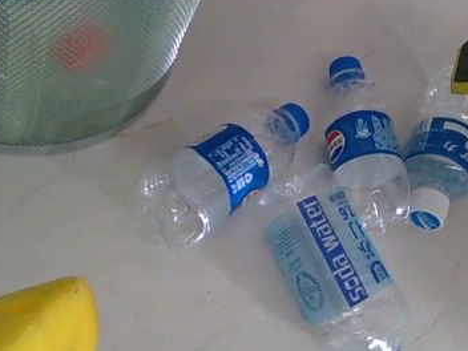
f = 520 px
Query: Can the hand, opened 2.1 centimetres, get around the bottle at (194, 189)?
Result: No.
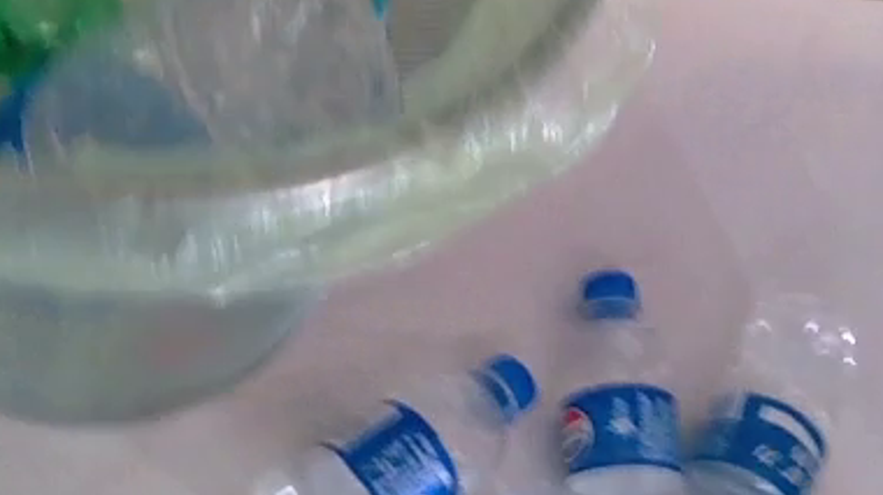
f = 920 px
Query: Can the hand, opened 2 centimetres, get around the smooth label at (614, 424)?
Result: No.
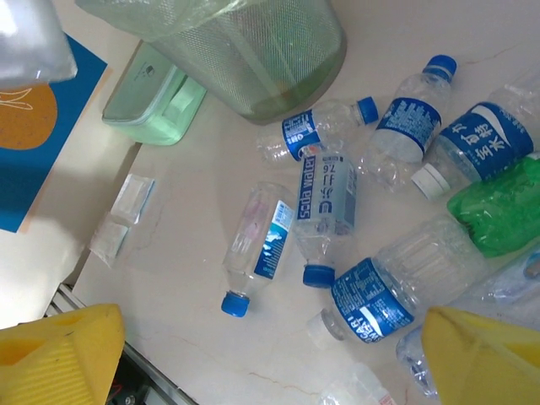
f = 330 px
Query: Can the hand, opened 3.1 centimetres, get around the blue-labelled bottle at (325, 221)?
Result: No.
